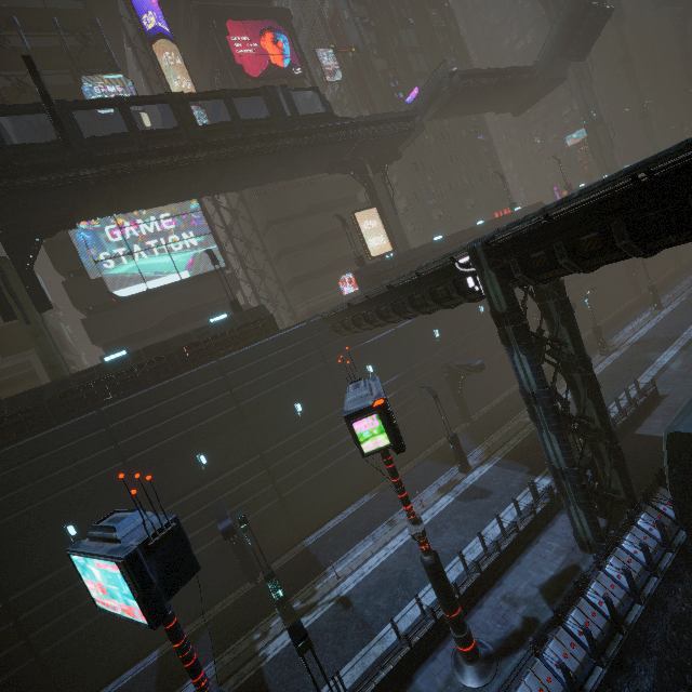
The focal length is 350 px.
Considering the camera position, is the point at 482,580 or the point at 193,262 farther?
the point at 193,262

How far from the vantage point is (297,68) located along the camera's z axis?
33688 millimetres

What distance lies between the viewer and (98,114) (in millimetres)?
25922

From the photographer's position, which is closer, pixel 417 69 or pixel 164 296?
pixel 164 296

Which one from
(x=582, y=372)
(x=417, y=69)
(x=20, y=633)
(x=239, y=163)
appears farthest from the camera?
(x=417, y=69)

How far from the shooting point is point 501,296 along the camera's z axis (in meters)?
11.5

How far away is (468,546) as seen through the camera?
603 inches

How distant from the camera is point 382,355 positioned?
80.6 ft

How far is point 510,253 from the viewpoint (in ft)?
33.6

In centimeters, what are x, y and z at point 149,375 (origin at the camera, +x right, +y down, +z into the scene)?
(-1044, 158, 1841)

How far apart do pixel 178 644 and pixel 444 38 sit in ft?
201

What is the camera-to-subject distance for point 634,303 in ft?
125

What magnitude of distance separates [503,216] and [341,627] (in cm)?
3376

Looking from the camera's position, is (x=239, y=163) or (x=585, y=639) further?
(x=239, y=163)

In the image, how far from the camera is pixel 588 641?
372 inches

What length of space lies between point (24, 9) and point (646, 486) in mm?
50628

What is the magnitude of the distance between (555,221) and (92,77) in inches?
1354

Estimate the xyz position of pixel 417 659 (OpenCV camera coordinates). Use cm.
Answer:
(237, 1030, 1139)

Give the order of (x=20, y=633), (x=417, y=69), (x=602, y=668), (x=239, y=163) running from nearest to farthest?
(x=602, y=668) → (x=20, y=633) → (x=239, y=163) → (x=417, y=69)

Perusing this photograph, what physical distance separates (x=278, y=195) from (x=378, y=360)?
2006 centimetres

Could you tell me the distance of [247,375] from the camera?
20.1m

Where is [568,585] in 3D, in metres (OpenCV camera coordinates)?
(7.68, 8.28, 11.96)

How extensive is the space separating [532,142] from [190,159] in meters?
76.9
